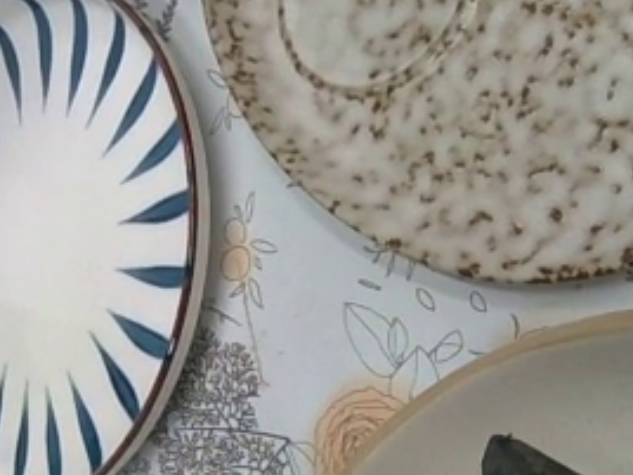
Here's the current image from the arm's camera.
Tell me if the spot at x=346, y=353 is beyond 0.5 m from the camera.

no

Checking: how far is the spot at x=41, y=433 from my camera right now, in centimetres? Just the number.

33.7

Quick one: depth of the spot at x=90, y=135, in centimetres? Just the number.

33.8

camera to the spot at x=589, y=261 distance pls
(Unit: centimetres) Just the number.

21.6

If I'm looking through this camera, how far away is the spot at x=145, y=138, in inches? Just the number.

12.5

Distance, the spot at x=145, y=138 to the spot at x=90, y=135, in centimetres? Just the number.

3.1

